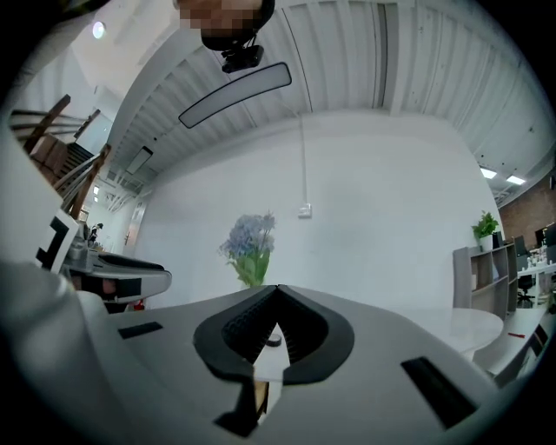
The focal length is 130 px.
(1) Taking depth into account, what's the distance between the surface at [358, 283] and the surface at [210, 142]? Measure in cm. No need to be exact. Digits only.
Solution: 243
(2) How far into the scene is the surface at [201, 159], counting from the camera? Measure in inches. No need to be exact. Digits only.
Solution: 66
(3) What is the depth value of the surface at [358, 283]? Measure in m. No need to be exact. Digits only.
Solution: 0.63
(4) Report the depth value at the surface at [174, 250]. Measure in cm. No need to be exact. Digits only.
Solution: 122
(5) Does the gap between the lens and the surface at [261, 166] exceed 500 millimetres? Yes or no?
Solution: Yes
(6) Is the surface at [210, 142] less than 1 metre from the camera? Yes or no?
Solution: No
